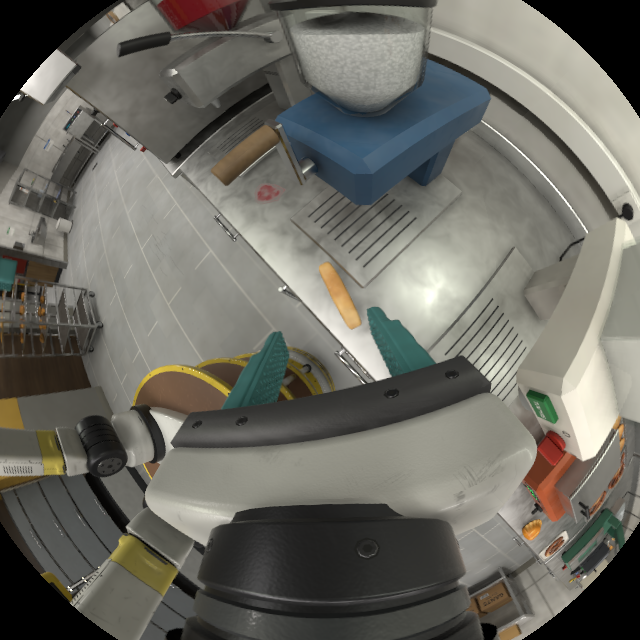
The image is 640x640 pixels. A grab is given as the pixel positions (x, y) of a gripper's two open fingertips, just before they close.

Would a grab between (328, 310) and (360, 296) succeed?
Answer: Yes

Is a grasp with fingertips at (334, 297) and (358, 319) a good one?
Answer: No

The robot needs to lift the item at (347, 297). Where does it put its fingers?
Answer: [[328, 301], [353, 289]]

